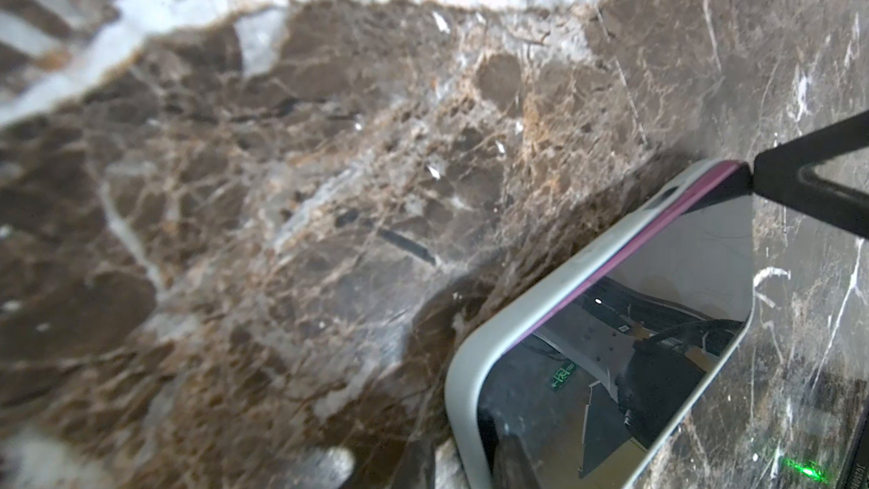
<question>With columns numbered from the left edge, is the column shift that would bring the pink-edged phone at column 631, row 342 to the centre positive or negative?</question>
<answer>Negative</answer>
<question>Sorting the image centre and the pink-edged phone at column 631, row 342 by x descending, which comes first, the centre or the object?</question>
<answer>The object</answer>
